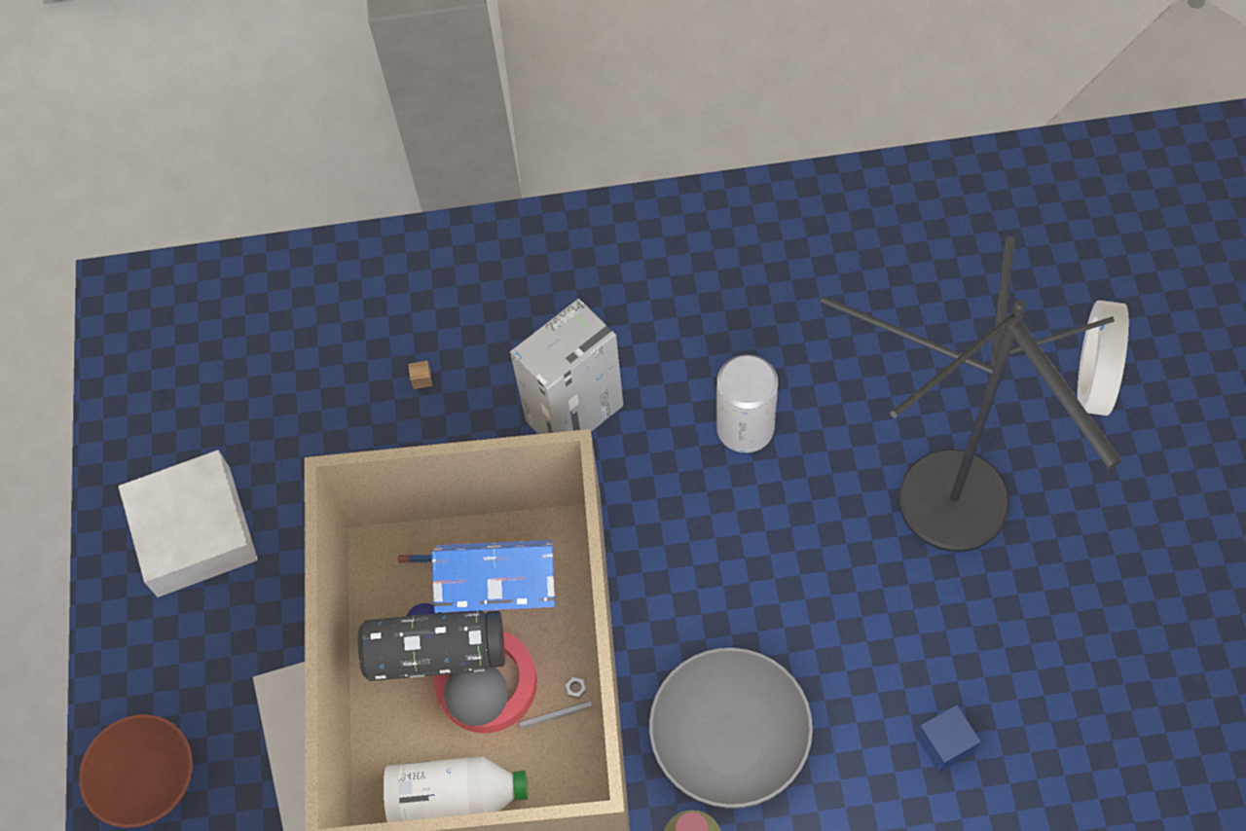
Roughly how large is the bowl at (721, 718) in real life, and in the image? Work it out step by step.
Physical size ≈ 16.4 cm
Edges: (673, 670), (787, 784)
Apparent size = √((787 - 673)² + (784 - 670)²) = 161 px
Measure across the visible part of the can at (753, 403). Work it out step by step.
Physical size ≈ 6.2 cm
Edges: (718, 402), (775, 404)
Apparent size = √((775 - 718)² + (404 - 402)²) = 57 px
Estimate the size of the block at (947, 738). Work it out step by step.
Physical size ≈ 5.2 cm
Edges: (926, 751), (969, 725)
Apparent size = √((969 - 926)² + (751 - 725)²) = 50 px
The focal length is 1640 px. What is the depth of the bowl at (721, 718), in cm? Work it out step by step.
Depth = focal length · physical size / apparent size = 1640 · 16.4 / 161 = 167.1 cm
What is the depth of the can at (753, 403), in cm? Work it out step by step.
Depth = focal length · physical size / apparent size = 1640 · 6.2 / 57 = 178.4 cm
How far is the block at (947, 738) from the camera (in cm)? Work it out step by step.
Depth = focal length · physical size / apparent size = 1640 · 5.2 / 50 = 170.6 cm
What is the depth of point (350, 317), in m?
1.983
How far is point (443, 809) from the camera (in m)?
1.653
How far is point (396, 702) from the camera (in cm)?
176.4
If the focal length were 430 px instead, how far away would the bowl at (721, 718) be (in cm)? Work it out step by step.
Depth = focal length · physical size / apparent size = 430 · 16.4 / 161 = 43.8 cm
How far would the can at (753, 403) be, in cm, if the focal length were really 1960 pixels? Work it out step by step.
Depth = focal length · physical size / apparent size = 1960 · 6.2 / 57 = 213.2 cm
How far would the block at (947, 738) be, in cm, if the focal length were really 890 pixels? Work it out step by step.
Depth = focal length · physical size / apparent size = 890 · 5.2 / 50 = 92.6 cm
